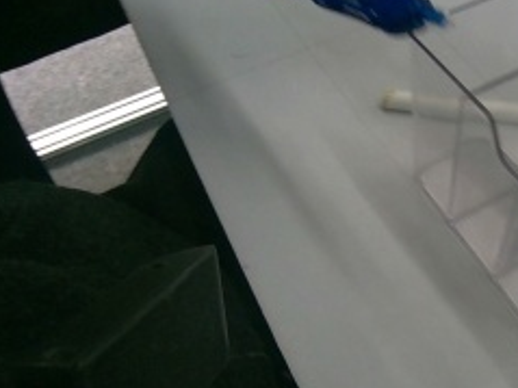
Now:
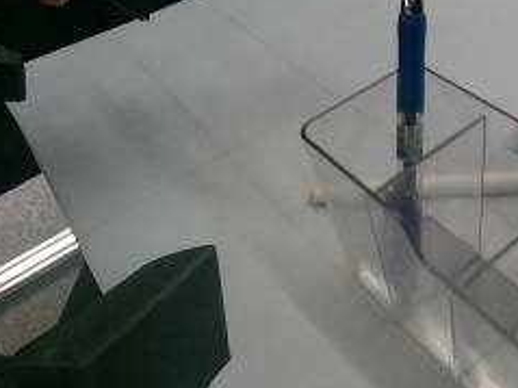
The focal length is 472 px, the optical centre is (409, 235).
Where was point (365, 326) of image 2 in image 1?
[419, 221]
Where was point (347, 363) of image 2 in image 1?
[401, 248]
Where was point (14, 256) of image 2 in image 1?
[61, 119]
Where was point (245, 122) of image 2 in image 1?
[329, 21]
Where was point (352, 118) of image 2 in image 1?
[454, 29]
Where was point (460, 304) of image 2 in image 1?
out of view
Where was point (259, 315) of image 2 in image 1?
[327, 195]
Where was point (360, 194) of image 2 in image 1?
[458, 95]
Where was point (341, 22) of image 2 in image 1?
out of view
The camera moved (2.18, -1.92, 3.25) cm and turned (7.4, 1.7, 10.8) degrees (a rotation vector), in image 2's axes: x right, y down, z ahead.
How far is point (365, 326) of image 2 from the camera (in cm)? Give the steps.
Same point in image 1: (419, 221)
Lens distortion: small
Without the rotation = (419, 221) rotated by (-7.4, -1.7, -10.8) degrees = (408, 281)
Shift in y = 281 - 326 = -45 px
Pixels from centre = 281 - 235 = 46 px
Depth = (focal length * move down - pixels from centre * move ahead) / shift = (472 * (-1.92) - 46 * 3.25) / (-45) = (-906.24 - 149.5) / (-45) = -1055.74 / (-45) = 23.5 cm
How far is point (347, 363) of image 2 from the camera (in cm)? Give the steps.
Same point in image 1: (401, 248)
Lens distortion: small
Without the rotation = (401, 248) rotated by (-7.4, -1.7, -10.8) degrees = (395, 312)
Shift in y = 312 - 363 = -51 px
Pixels from centre = 312 - 235 = 77 px
Depth = (focal length * move down - pixels from centre * move ahead) / shift = (472 * (-1.92) - 77 * 3.25) / (-51) = (-906.24 - 250.25) / (-51) = -1156.49 / (-51) = 22.7 cm
